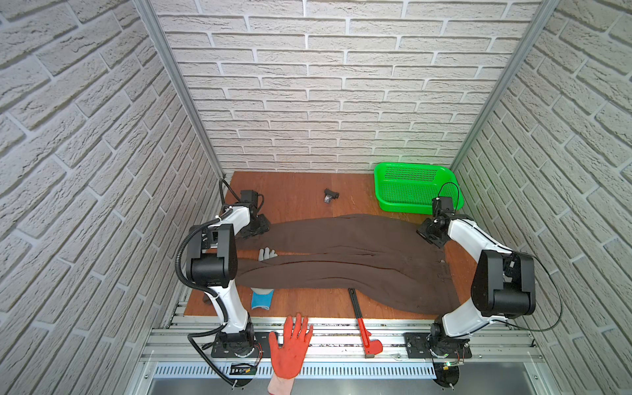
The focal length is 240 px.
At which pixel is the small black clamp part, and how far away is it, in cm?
(329, 195), 114.1 cm
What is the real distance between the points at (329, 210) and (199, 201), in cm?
58.9
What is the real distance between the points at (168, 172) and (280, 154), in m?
0.492
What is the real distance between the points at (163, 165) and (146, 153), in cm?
8.3
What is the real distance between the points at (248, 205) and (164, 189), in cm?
33.9
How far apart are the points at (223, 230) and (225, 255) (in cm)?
5.5
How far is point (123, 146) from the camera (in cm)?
65.0
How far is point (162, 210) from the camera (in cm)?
81.3
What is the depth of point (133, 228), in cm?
68.8
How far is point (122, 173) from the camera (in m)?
0.643
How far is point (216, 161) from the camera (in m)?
1.183
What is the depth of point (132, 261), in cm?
68.4
